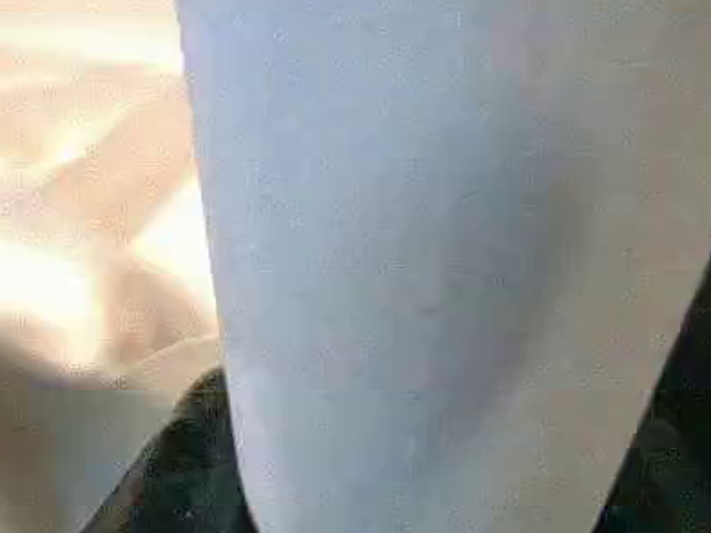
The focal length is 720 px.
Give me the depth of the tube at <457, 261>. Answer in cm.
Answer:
4.9 cm
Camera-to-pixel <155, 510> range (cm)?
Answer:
6.3 cm
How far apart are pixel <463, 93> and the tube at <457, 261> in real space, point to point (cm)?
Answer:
1.1 cm
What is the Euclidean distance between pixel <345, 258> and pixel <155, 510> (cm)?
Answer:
3.2 cm
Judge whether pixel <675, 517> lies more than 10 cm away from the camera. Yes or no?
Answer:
no
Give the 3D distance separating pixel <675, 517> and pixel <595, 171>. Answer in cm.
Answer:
3.7 cm
